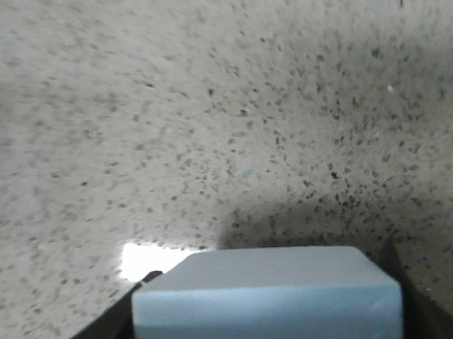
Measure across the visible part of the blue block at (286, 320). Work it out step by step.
Physical span ≈ 5.7 cm
Endpoints: (134, 320), (401, 320)
Span in the image = 401 - 134 = 267 px
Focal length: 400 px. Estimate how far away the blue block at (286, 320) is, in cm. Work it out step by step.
Depth = focal length * physical span / span in the image = 400 * 5.7 / 267 = 8.5 cm
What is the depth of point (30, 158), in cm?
17.5
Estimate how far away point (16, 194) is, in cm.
17.6
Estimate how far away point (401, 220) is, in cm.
15.6
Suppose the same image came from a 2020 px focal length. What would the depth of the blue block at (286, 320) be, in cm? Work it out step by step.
Depth = focal length * physical span / span in the image = 2020 * 5.7 / 267 = 43.1 cm
